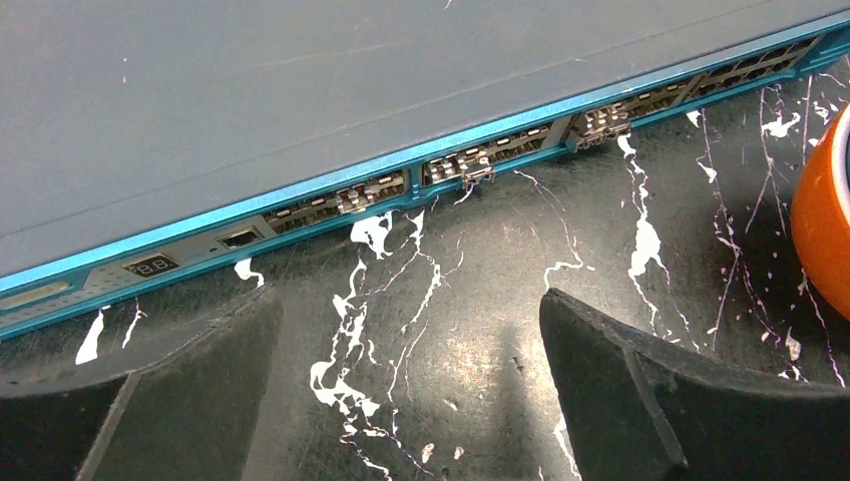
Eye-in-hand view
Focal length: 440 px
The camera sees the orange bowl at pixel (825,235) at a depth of 14.6 centimeters.
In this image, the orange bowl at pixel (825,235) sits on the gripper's right.
